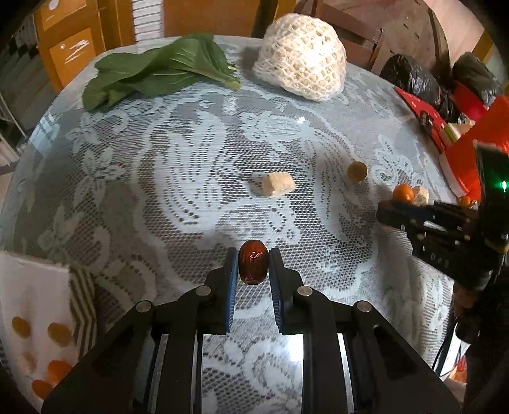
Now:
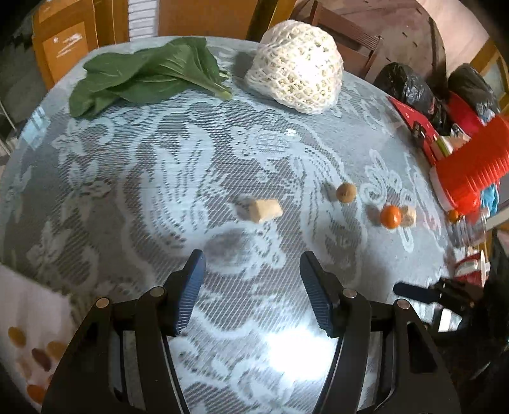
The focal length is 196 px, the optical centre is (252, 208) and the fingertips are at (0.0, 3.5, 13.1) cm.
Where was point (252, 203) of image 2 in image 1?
[266, 178]
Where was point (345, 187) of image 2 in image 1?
[356, 168]
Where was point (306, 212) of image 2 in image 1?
[318, 190]
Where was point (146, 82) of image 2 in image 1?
[158, 76]
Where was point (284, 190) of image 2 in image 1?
[296, 169]
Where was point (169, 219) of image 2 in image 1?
[183, 197]
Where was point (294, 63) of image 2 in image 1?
[298, 52]
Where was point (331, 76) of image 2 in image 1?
[334, 63]
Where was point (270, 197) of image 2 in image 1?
[283, 175]
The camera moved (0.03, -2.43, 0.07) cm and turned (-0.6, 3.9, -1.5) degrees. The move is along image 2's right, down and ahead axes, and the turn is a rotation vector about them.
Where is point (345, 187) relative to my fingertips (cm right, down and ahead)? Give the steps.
Match in image 1: (356, 168)
Lens distortion: too large to triangulate
Estimated depth ≈ 21.2 cm
Right of the camera ≈ 11.0 cm
Down from the camera ≈ -2.5 cm
Offset = (right, down, depth) - fingertips = (11.0, -2.5, 21.2) - (0.0, 3.5, 13.1) = (11.0, -6.0, 8.1) cm
Would the fingertips close on that exact spot? no
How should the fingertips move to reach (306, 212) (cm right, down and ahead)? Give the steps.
Match in image 1: (318, 190)
Lens distortion: small
With the camera's turn undone = (318, 190) rotated by (0.6, -3.9, 1.5) degrees = (304, 190)
Disparity in y = 190 - 212 = -22 px
Pixels from centre = 190 - 208 = -18 px
Depth = (focal length × move down - pixels from centre × move ahead) / disparity = (196 × (-2.43) - (-18) × 0.07) / (-22) = (-476.28 - (-1.26)) / (-22) = -475.02 / (-22) = 21.6 cm
Right of the camera ≈ 6.1 cm
Down from the camera ≈ 0.4 cm
Offset = (right, down, depth) - fingertips = (6.1, 0.4, 21.6) - (0.0, 3.5, 13.1) = (6.1, -3.1, 8.5) cm
Would the fingertips close on that exact spot? no
